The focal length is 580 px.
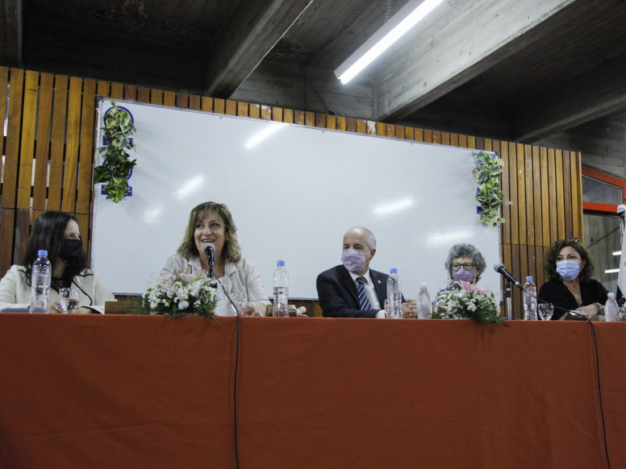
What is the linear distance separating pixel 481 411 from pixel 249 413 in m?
0.94

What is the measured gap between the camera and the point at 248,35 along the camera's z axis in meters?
4.93

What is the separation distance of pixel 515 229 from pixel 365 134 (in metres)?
2.03

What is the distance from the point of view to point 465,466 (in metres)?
2.17

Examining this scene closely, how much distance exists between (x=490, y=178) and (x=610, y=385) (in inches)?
157

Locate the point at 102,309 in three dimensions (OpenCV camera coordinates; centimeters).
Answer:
(-104, 37, 286)

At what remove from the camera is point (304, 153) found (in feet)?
18.4

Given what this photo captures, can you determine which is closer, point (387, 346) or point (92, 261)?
point (387, 346)

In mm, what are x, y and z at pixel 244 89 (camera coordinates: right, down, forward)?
(-752, -1606, 6432)

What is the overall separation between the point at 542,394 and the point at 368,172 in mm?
3691

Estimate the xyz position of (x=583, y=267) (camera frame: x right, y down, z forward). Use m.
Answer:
(1.91, 0.23, 4.10)

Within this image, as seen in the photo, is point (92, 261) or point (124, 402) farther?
point (92, 261)

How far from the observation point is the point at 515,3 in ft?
16.3

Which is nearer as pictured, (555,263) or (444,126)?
(555,263)

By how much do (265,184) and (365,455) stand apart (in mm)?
3644

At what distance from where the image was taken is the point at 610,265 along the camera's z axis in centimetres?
958

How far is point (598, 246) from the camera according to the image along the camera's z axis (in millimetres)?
9679

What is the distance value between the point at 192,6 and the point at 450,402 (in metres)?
4.54

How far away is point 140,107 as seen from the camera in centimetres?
495

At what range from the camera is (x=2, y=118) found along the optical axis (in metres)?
4.50

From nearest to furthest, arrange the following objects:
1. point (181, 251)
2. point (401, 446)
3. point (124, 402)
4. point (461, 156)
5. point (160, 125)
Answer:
point (124, 402)
point (401, 446)
point (181, 251)
point (160, 125)
point (461, 156)

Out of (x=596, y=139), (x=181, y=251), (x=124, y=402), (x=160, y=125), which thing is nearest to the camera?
(x=124, y=402)

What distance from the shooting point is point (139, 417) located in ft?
5.71
